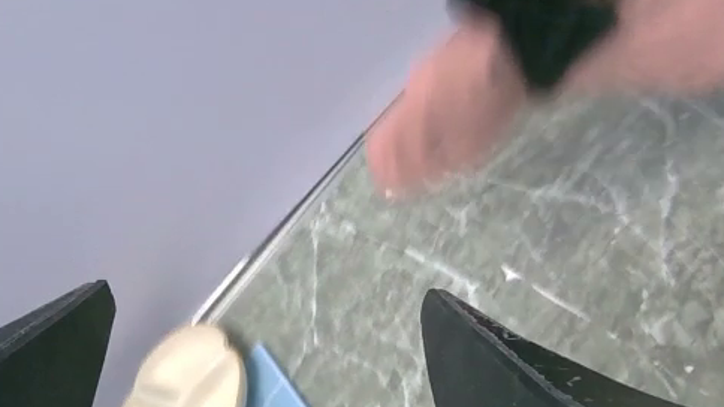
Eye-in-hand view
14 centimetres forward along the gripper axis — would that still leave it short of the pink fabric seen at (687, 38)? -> yes
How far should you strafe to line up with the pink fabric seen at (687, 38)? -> 226 millimetres right
